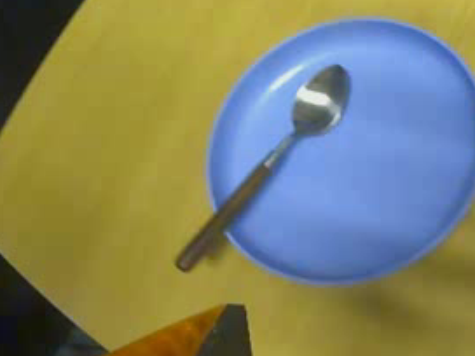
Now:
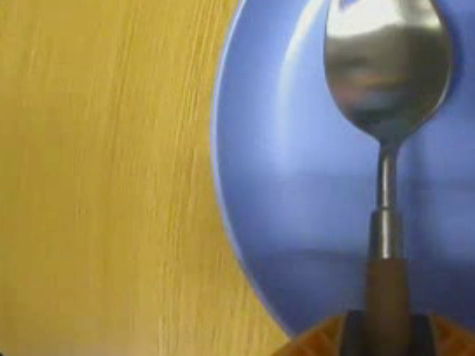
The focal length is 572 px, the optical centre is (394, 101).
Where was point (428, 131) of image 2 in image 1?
[304, 141]
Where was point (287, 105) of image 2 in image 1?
[247, 119]
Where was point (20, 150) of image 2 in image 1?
[69, 102]
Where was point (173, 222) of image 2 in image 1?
[162, 163]
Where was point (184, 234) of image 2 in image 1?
[165, 170]
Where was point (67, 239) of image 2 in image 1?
[83, 161]
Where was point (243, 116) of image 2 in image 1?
[226, 117]
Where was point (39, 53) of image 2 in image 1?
[107, 50]
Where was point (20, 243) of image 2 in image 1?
[41, 157]
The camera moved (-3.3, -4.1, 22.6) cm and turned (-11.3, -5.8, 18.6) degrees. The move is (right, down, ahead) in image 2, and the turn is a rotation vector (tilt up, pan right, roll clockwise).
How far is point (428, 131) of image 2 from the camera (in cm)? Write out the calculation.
Match in image 1: (304, 141)
Lens distortion: too large to triangulate
Depth ~ 18.0 cm
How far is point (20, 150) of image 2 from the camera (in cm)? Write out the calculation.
Match in image 1: (69, 102)
Lens distortion: too large to triangulate
Depth ~ 30.2 cm
